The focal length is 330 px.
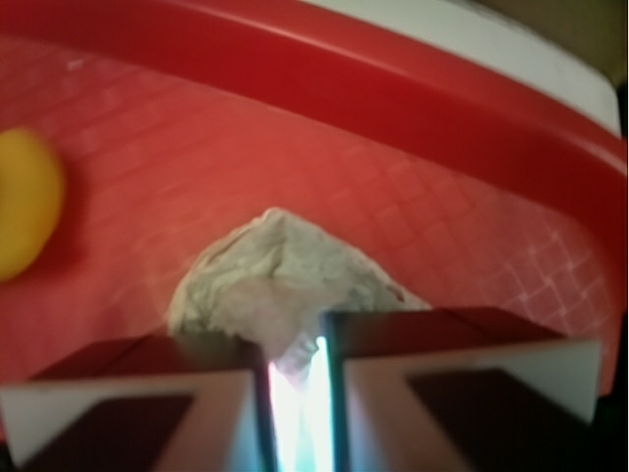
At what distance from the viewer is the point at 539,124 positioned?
6.8cm

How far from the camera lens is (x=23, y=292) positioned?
0.068 meters

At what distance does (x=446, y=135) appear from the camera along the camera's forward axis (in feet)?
0.251

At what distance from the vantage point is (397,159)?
83mm

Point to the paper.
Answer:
[285,281]

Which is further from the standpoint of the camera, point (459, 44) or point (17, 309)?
point (459, 44)

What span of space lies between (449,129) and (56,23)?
0.339ft

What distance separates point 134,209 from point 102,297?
0.068 ft

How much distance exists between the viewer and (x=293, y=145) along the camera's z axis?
8.0cm

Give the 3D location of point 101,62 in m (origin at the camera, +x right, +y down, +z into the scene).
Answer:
(-0.051, -0.046, 0.079)

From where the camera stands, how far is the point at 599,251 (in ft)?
0.281

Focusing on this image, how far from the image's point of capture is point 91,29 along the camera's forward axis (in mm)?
76

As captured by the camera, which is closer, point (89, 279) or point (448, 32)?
point (89, 279)

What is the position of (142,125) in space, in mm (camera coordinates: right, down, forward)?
(-38, -28, 77)

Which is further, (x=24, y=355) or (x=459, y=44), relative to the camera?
(x=459, y=44)

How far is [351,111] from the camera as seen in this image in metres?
0.078

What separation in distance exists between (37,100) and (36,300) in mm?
50
